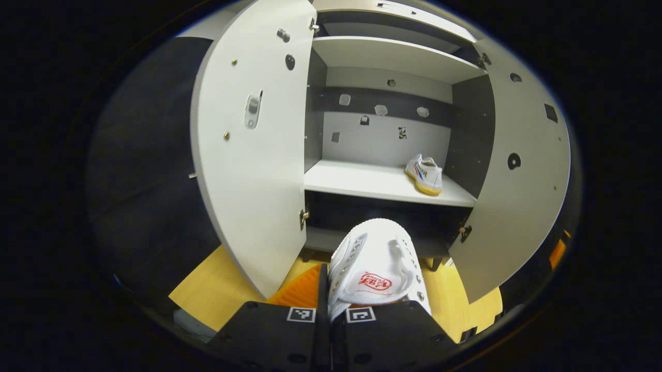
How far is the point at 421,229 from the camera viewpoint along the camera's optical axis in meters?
0.507

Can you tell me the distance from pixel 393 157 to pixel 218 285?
81.8 centimetres

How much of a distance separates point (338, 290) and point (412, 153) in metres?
0.620

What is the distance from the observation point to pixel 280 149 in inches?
10.33

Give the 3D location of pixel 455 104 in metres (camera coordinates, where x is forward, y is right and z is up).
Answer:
(0.398, 0.459, 0.344)

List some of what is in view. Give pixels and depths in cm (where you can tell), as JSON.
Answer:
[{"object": "white canvas shoe", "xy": [376, 271]}, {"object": "open shoe cabinet", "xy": [385, 183], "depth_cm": 42.8}]

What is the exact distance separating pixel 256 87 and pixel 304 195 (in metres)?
0.329

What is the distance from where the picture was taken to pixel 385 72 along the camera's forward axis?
444 mm

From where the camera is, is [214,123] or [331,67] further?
[331,67]

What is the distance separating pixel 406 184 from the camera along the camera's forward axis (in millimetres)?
432

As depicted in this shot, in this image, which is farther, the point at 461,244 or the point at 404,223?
the point at 404,223

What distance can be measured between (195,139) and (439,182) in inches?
17.86

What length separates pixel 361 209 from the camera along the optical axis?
2.104ft

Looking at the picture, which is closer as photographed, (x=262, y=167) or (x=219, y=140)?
(x=219, y=140)

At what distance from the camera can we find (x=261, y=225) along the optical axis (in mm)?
235

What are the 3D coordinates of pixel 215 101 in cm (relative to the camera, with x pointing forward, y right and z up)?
(10.7, -10.9, 9.3)

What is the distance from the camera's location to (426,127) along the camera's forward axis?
51.2cm

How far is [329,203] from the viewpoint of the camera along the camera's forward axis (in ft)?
2.208
